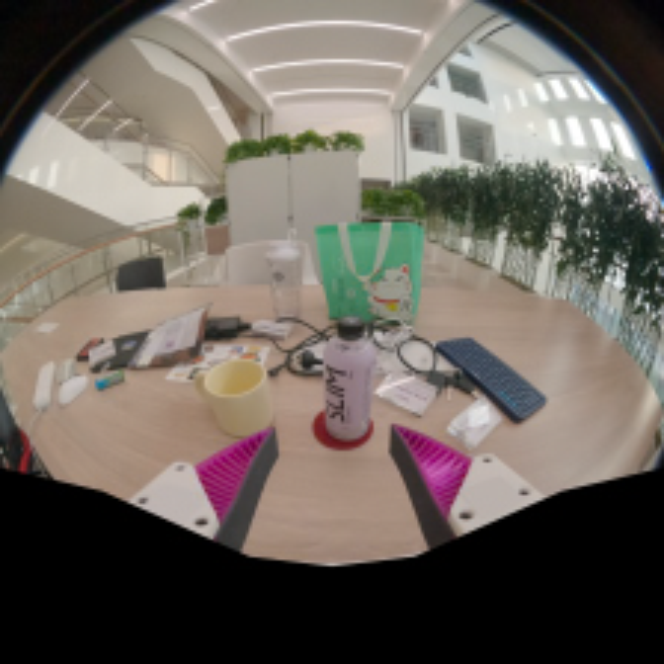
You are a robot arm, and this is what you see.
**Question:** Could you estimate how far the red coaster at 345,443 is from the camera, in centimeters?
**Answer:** 34.1 cm.

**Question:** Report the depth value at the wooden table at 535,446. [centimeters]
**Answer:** 28.2 cm.

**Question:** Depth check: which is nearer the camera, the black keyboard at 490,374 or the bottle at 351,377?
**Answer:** The bottle.

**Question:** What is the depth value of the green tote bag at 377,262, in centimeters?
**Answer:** 59.7 cm.

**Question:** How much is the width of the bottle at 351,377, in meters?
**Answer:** 0.054 m.

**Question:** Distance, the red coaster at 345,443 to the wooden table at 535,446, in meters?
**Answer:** 0.313 m.

